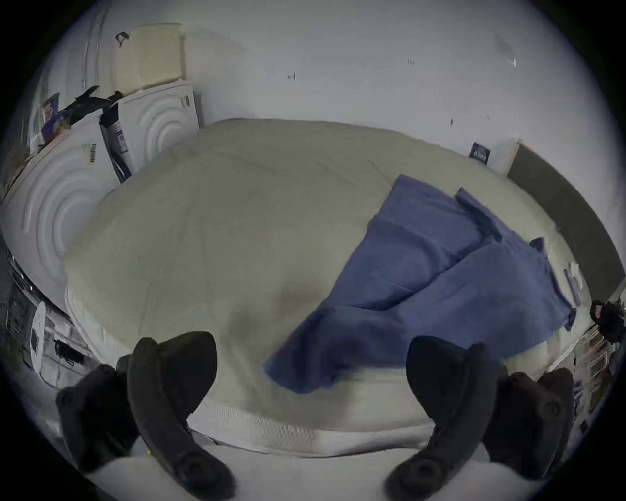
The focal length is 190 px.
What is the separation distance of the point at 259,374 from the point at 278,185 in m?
0.294

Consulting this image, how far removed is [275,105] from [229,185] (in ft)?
2.937

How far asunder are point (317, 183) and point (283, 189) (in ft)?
0.209

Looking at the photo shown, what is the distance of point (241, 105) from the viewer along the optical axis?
0.847 metres

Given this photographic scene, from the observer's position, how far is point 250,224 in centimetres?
25.1

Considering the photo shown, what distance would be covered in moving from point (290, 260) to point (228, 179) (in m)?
0.251

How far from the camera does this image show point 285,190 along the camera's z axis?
30.9 cm

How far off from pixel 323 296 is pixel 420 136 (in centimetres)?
117.6

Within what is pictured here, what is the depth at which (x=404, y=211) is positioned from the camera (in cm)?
28.0

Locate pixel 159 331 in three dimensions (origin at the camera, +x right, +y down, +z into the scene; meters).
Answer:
(-0.167, 0.088, 0.143)

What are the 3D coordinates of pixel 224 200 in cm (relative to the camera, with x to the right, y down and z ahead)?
(-15.4, -8.8, 28.9)

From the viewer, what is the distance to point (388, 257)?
21.5 centimetres

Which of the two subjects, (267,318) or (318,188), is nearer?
(267,318)

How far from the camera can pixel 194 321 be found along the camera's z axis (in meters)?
0.159

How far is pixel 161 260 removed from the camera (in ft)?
0.670

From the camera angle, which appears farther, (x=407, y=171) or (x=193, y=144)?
(x=193, y=144)

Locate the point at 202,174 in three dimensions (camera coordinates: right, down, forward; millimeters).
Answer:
(-257, -177, 357)

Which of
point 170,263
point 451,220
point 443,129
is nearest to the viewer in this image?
point 170,263

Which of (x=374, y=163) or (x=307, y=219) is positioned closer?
(x=307, y=219)

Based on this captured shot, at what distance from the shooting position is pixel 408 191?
0.323 meters

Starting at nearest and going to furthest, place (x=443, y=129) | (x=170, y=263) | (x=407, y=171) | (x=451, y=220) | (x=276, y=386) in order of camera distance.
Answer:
(x=276, y=386), (x=170, y=263), (x=451, y=220), (x=407, y=171), (x=443, y=129)

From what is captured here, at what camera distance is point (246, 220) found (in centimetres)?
25.6

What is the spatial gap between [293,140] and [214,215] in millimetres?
400
